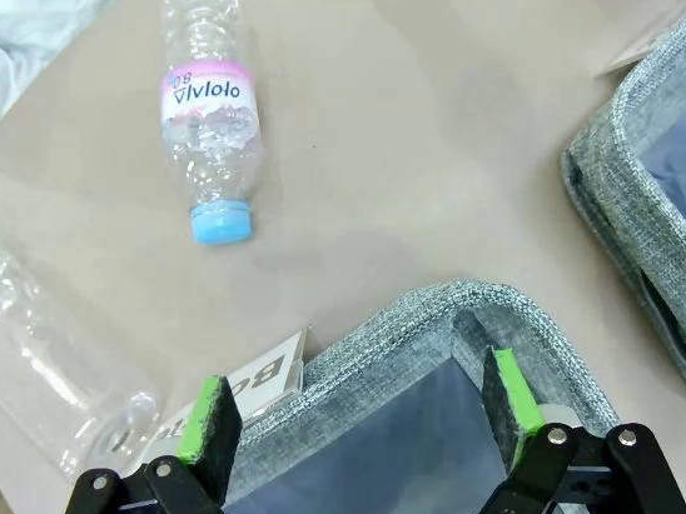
The z-distance from the camera to the pink-labelled plastic bottle at column 214, row 135 is 229 mm.
Comparing the spot at pixel column 463, row 23 with the spot at pixel column 659, row 413, the nearer to the camera is the spot at pixel column 659, row 413.
The straight-line distance between the spot at pixel column 463, row 23 and the pink-labelled plastic bottle at column 214, row 135 is 170 mm.
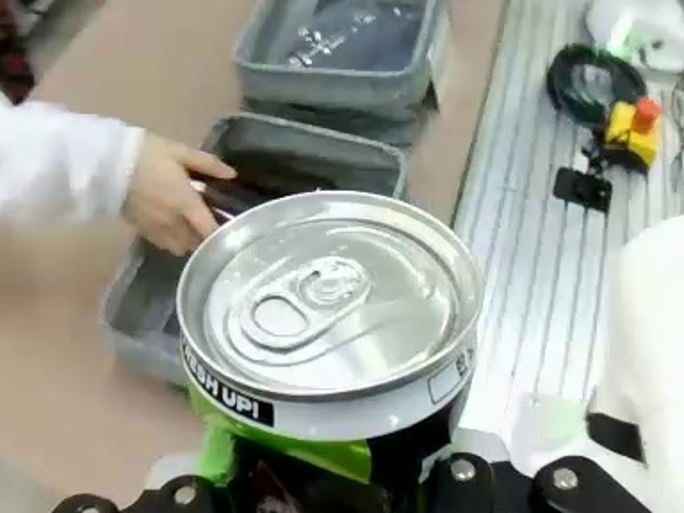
The z-distance from the camera to the silver can at column 328, row 317 is 111 mm.
Comparing the spot at pixel column 63, row 157 with the spot at pixel column 683, row 335, the nearer to the camera is the spot at pixel column 683, row 335.
The straight-line distance between the silver can at column 328, row 317 and the spot at pixel column 68, row 271 is 629 mm.
